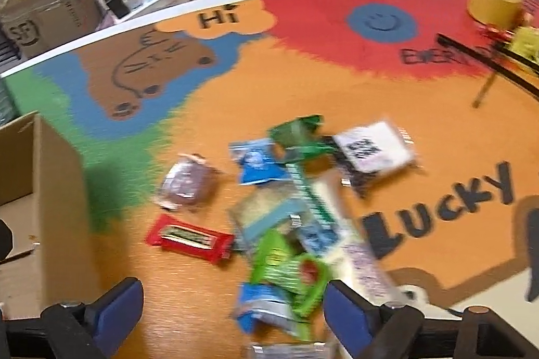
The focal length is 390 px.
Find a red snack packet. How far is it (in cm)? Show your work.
Position in the image: (180, 236)
Opposite edges: (151, 226), (231, 252)
Span in pixels = sqrt((231 - 151)^2 + (252 - 226)^2) = 84 px
True span: about 7.5 cm
Distance = focal length * true span / span in pixels = 390 * 7.5 / 84 = 34.8 cm
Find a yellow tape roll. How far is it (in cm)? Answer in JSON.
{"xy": [495, 1], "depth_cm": 39.0}
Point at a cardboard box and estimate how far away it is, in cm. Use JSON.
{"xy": [21, 175], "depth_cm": 36.0}
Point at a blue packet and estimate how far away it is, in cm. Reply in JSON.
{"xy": [255, 156], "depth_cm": 33.1}
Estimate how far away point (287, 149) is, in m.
0.333
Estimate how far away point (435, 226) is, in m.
0.307
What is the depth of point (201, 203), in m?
0.345
